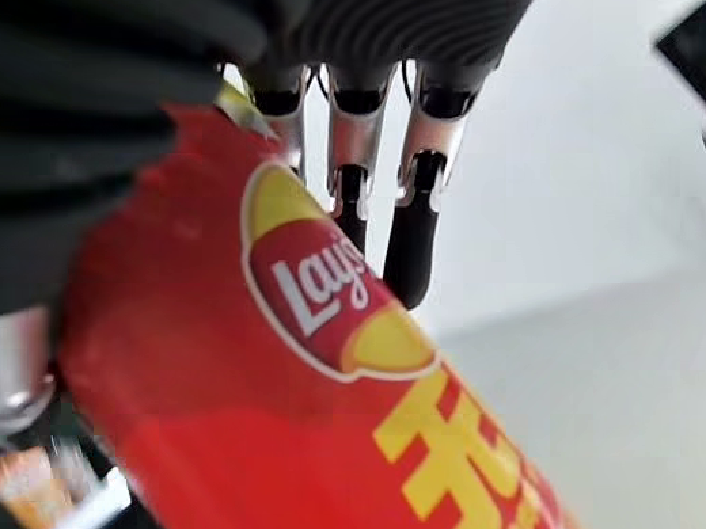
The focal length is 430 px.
Q: For pixel (554, 86) and pixel (215, 149), which is farther from the camera?
A: pixel (215, 149) B: pixel (554, 86)
A: B
Q: Distance of pixel (311, 483) from the lens?
A: 0.039 m B: 0.068 m
A: B
Q: Determine whether pixel (14, 410) is positioned at a distance of less than 0.03 m from the camera.
A: Yes B: No
A: B
Q: Is pixel (683, 265) set back farther from the camera than pixel (264, 149)?
A: Yes B: No
A: A
Q: What depth does the camera see pixel (306, 419) at?
A: 0.015 m B: 0.042 m C: 0.071 m D: 0.025 m
A: C
Q: Estimate, in the real 3D scene, the distance from pixel (14, 410) to pixel (264, 149).
A: 0.065 m B: 0.101 m
A: A
